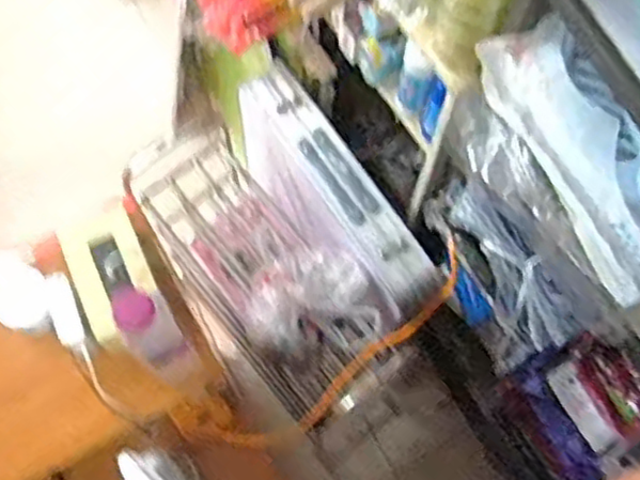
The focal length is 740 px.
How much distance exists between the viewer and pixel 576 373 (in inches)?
46.92

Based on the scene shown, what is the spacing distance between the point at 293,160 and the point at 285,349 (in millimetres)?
371

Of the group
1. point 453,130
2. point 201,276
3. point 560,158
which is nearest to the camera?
point 560,158

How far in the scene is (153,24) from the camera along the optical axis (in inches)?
96.16

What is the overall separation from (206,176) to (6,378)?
711mm

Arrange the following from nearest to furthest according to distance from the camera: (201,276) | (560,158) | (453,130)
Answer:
(560,158), (453,130), (201,276)

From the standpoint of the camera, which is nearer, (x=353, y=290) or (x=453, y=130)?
(x=453, y=130)

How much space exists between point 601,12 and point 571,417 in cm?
67.5

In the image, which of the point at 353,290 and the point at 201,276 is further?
the point at 201,276

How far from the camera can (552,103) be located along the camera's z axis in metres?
0.90

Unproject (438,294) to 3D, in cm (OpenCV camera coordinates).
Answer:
(22.6, 10.6, 138.9)

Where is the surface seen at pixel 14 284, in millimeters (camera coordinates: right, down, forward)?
(-367, 56, 889)

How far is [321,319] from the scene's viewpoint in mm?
1357

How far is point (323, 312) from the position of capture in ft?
4.46

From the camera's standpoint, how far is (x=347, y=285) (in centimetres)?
136.8

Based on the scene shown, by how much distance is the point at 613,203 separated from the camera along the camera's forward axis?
879 mm

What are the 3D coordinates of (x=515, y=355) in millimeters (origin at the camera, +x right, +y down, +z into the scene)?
(353, 210, 1308)

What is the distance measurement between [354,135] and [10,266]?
0.85 m

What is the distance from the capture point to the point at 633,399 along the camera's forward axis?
116.3 cm

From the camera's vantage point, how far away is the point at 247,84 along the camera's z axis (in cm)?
147.4

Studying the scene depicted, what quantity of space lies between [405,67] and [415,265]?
35.6 centimetres

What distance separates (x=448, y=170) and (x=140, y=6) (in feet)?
5.06
